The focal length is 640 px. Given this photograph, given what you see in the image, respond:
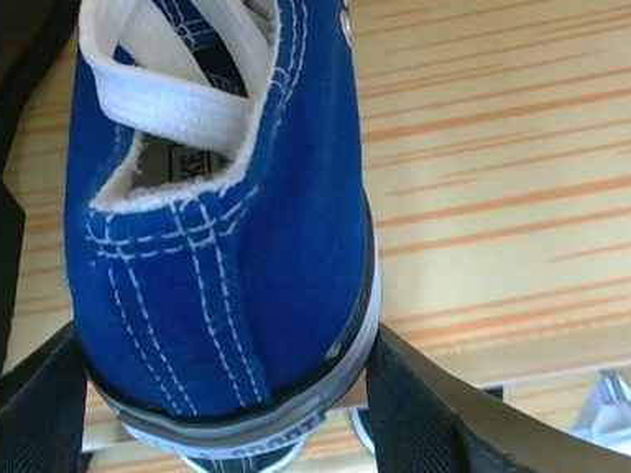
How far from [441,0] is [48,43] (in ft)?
0.44

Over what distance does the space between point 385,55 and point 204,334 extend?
0.15 meters

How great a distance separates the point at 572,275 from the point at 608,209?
0.95 inches

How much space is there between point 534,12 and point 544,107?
4.0cm

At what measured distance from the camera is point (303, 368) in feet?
0.36

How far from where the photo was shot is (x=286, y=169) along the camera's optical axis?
98 millimetres

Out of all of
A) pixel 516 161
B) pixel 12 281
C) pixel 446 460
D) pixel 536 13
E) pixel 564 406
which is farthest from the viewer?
pixel 564 406

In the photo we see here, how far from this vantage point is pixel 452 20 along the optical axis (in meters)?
0.23

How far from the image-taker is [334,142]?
0.359ft

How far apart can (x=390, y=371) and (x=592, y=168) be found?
0.366 feet

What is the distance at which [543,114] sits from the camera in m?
0.21

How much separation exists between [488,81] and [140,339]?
157 millimetres

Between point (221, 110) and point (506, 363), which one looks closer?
point (221, 110)

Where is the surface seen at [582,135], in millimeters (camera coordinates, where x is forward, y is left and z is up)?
(204, -79, 30)

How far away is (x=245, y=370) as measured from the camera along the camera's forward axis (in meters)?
0.10

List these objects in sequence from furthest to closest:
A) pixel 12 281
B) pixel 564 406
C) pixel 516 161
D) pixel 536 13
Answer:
pixel 564 406
pixel 536 13
pixel 516 161
pixel 12 281

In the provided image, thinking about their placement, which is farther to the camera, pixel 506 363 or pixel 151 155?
pixel 506 363

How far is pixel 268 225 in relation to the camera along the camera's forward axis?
0.308 ft

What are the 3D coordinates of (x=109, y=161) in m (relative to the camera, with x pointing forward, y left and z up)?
(0.103, 0.034, 0.012)

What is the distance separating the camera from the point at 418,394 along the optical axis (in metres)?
0.10

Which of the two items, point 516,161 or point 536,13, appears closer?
point 516,161

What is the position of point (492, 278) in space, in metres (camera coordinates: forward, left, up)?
(0.182, -0.048, -0.012)

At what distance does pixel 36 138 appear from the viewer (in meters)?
0.20
